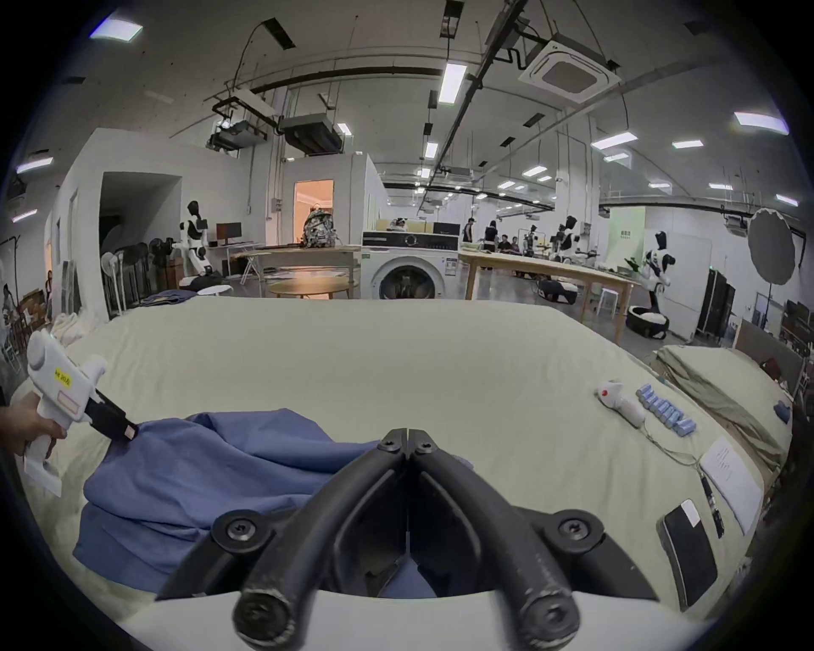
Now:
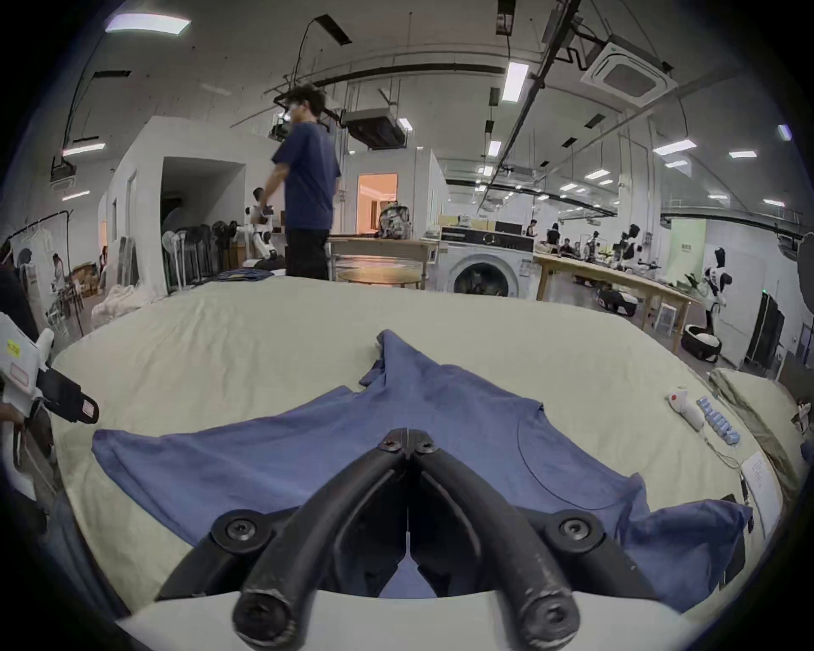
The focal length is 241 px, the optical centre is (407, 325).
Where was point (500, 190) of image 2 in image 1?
[439, 192]
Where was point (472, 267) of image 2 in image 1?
[396, 270]
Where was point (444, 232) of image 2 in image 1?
[365, 237]
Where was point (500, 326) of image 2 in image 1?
[406, 332]
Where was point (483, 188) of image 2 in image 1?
[422, 190]
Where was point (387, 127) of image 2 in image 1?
[324, 132]
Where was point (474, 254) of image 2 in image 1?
[397, 257]
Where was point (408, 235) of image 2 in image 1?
[332, 242]
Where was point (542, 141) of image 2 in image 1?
[480, 141]
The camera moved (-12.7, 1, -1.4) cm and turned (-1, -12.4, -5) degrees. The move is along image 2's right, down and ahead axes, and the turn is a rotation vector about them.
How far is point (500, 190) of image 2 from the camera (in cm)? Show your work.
Match in image 1: (439, 192)
Lens distortion: too large to triangulate
Depth by eye ≈ 755.1 cm
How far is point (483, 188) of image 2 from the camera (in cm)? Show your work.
Match in image 1: (422, 190)
Lens distortion: too large to triangulate
Depth by eye ≈ 772.2 cm
